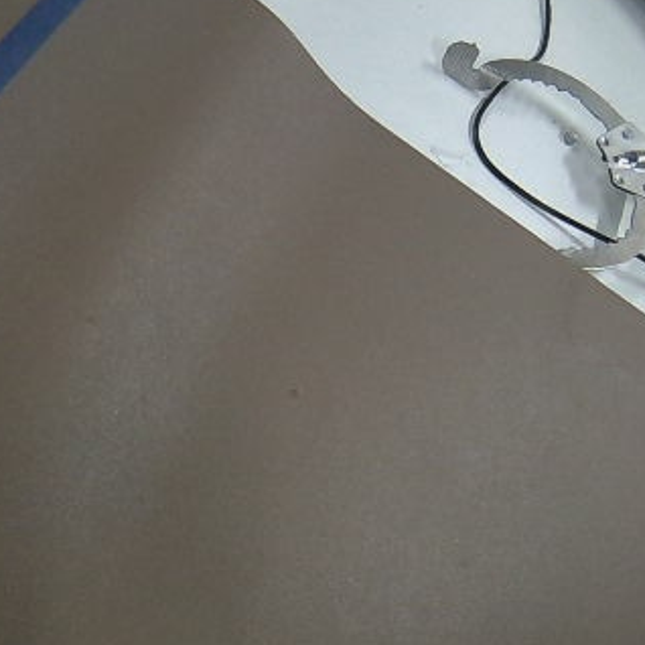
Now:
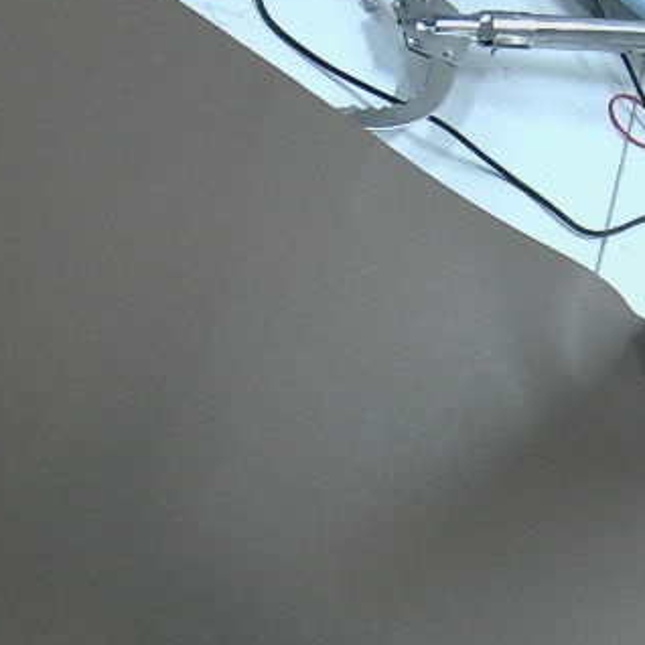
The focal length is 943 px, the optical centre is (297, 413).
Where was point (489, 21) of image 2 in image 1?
out of view
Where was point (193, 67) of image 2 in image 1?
[517, 275]
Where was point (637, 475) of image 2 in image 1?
out of view
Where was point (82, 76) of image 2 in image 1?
[434, 294]
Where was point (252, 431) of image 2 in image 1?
[607, 638]
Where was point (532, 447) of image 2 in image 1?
out of view
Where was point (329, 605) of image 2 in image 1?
out of view
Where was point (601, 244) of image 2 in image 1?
out of view
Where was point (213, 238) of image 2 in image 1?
[553, 446]
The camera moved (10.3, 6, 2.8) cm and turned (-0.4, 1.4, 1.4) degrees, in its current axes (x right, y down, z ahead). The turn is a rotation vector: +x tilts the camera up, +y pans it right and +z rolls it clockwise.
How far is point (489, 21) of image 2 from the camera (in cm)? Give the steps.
Same point in image 1: out of view, so can't triangulate
Depth ≈ 52.6 cm
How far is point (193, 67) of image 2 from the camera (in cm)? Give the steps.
Same point in image 1: (517, 275)
Lens distortion: small
Corrected for the turn = (517, 275) rotated by (0.4, -1.4, -1.4) degrees = (490, 264)
Parallax in x = 490 - 193 = 297 px
Pixels from centre = 490 - 297 = 193 px
Depth = (focal length × move right - pixels from centre × move ahead) / parallax = (943 × 10.3 - 193 × 2.8) / 297 = (9712.9 - 540.4) / 297 = 9172.5 / 297 = 30.9 cm
